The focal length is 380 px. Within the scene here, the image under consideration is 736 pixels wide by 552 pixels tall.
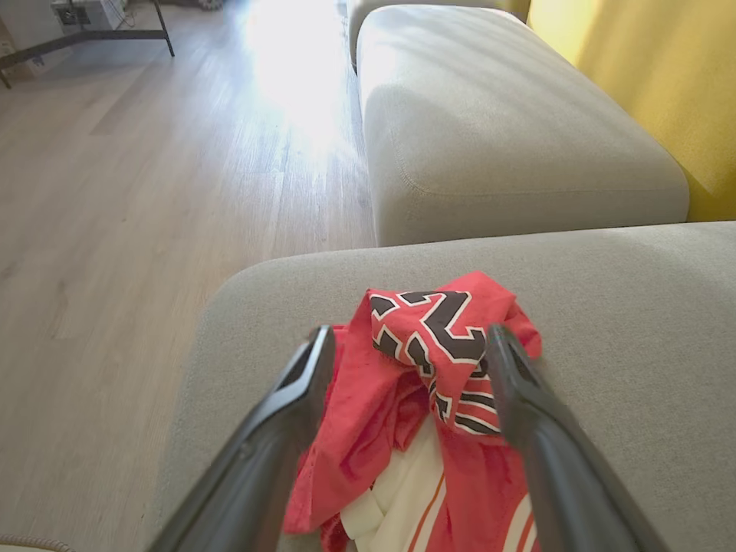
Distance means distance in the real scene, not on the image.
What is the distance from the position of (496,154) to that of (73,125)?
1621 millimetres

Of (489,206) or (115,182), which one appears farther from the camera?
(115,182)

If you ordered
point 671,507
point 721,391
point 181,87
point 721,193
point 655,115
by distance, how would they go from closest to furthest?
1. point 671,507
2. point 721,391
3. point 721,193
4. point 655,115
5. point 181,87

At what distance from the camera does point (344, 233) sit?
1.04m

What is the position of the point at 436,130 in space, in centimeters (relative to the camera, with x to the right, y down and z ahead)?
(12.8, -26.9, 69.8)

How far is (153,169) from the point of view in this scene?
1286mm

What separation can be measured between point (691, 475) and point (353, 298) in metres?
0.34

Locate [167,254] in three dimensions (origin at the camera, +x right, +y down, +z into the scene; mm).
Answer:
(-502, -52, 1013)

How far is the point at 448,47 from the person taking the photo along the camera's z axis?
97.8 centimetres

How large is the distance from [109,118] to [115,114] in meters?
0.03

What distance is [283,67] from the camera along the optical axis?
1.85 m

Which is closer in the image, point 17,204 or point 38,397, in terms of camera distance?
point 38,397

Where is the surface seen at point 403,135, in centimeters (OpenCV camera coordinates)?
(6.8, -26.4, 71.4)

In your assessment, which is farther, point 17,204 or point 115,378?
point 17,204

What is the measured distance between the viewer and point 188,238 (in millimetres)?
1052

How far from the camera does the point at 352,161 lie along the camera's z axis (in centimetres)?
127.9

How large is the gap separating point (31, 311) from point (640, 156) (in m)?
1.30

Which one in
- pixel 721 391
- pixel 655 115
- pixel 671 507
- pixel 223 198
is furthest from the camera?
pixel 223 198

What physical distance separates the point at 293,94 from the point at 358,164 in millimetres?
624

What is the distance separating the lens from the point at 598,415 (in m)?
0.32

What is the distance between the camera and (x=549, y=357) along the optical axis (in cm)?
35.5

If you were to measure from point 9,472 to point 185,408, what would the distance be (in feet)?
1.82

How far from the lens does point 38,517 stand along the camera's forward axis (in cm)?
62.0
